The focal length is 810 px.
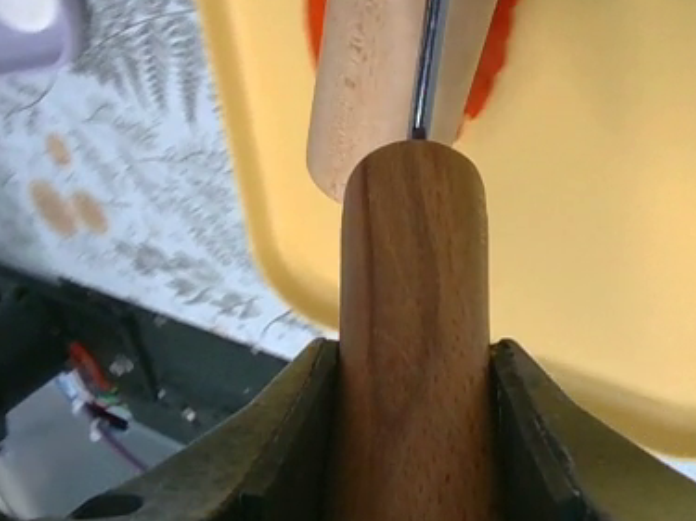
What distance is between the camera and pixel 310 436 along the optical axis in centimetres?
10.3

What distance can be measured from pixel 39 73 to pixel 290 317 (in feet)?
0.591

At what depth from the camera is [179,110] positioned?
14.52 inches

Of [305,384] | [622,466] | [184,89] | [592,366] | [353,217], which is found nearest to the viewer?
[622,466]

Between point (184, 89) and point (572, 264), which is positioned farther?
point (184, 89)

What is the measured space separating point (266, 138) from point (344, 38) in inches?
6.21

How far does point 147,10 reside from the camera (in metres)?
0.345

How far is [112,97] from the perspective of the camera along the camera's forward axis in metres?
0.394

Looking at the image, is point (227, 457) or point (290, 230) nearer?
point (227, 457)

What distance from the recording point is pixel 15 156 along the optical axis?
488 mm

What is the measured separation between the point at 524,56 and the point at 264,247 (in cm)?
16.4

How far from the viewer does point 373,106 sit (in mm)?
194

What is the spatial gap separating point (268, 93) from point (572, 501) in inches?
10.79

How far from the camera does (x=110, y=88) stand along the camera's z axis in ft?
1.286

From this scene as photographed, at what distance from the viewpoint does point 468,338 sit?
0.126m

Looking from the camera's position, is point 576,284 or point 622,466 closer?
point 622,466

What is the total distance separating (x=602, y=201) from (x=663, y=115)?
0.124ft

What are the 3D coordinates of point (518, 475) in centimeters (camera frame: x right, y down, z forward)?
(1.8, 2.2, 8.2)

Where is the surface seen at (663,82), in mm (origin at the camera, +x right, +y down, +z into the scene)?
(90, -51, 220)

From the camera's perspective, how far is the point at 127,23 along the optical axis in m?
0.357

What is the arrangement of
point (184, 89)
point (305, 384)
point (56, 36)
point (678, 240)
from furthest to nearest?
point (56, 36), point (184, 89), point (678, 240), point (305, 384)

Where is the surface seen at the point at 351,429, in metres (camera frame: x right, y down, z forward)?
(0.001, 0.024, 0.117)

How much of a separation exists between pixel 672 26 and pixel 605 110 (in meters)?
0.033
